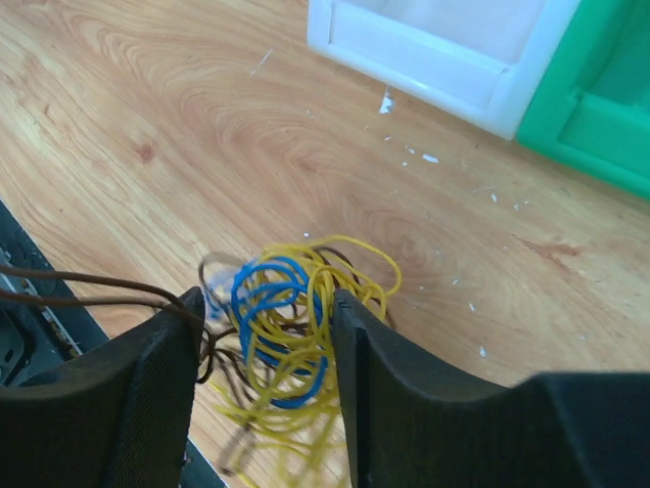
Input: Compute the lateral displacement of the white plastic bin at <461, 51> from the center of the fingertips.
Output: Right 8.1 centimeters
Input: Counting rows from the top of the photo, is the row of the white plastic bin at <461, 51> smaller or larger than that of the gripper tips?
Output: Smaller
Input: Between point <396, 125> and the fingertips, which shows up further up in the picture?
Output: Point <396, 125>
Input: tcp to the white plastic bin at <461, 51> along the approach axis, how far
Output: Approx. 10.5 centimeters
